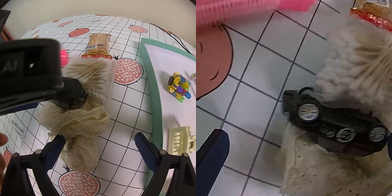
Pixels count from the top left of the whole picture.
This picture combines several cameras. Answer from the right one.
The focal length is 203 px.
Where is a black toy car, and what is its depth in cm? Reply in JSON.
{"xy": [335, 125], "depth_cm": 10.7}
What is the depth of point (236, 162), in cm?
12.2
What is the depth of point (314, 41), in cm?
15.3
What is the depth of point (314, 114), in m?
0.11
